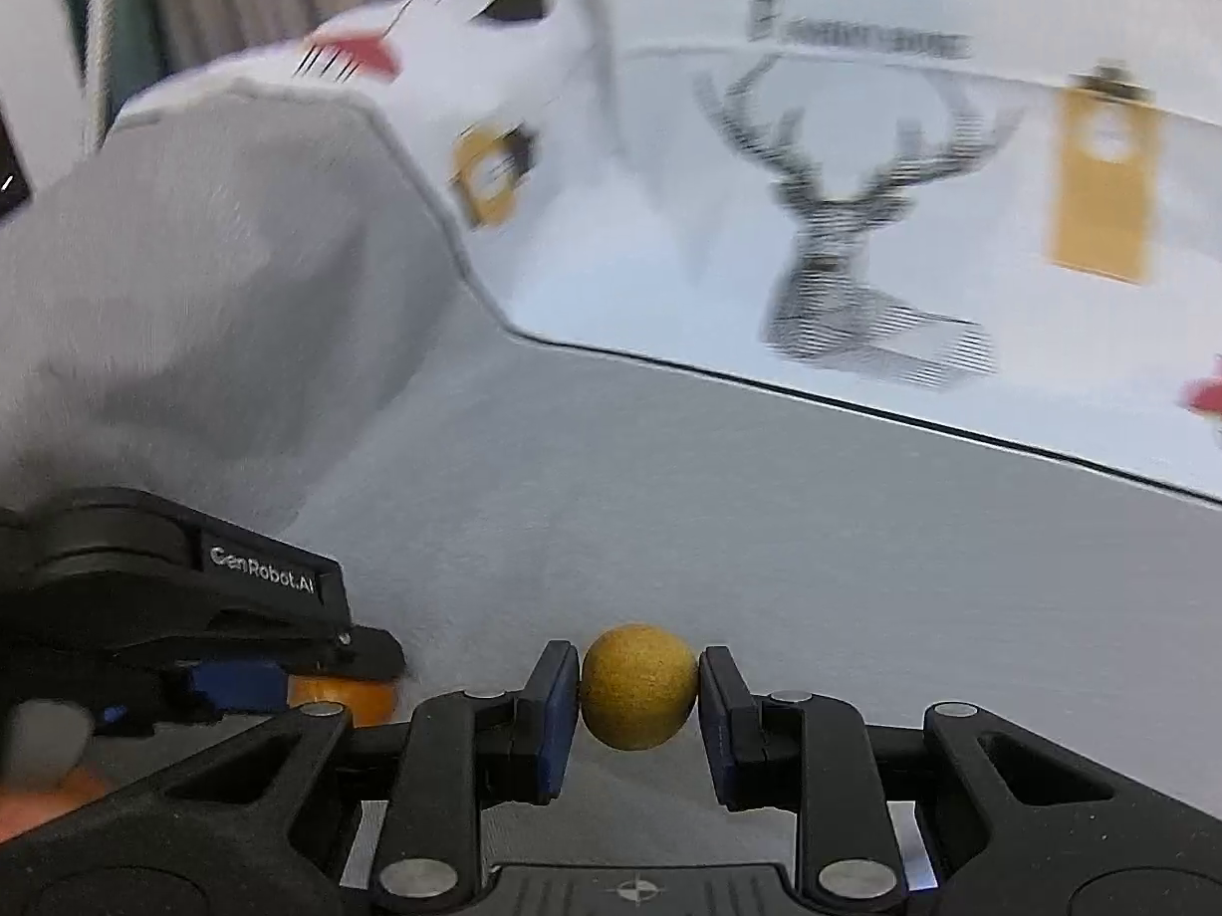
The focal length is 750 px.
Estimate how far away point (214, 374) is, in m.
0.273
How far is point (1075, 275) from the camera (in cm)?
34.8
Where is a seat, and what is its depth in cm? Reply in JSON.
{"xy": [847, 569], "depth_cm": 28.6}
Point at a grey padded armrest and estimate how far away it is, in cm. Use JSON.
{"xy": [199, 300], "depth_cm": 25.9}
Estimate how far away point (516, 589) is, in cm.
29.4
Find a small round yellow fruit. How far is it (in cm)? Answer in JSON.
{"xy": [639, 685], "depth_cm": 13.8}
